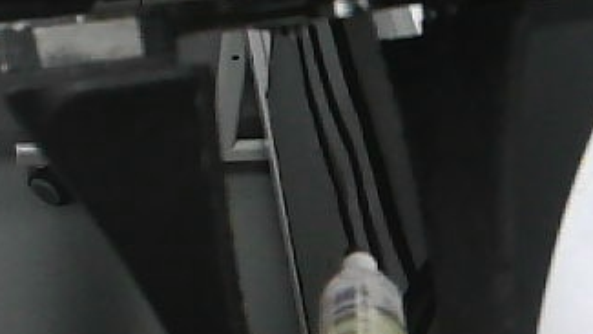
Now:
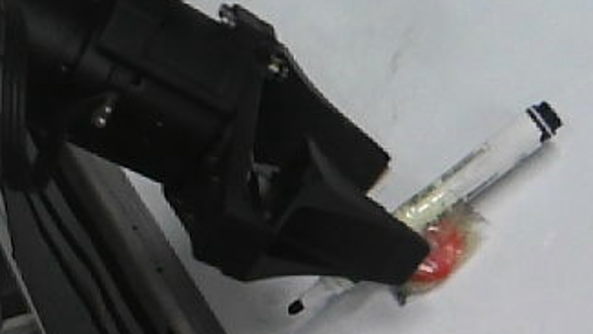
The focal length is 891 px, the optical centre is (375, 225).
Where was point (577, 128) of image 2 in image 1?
out of view
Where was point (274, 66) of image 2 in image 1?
moved
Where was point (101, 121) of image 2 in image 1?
moved
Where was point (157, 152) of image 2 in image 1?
moved
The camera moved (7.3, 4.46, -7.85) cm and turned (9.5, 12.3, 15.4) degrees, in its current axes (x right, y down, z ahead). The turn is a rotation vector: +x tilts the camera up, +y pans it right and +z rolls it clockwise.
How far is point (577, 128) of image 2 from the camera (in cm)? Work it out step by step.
In image 1: out of view, so can't triangulate
Estimated depth ≈ 37.1 cm
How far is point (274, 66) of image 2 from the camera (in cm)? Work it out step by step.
In image 1: it moved, so can't triangulate
Estimated depth ≈ 30.4 cm
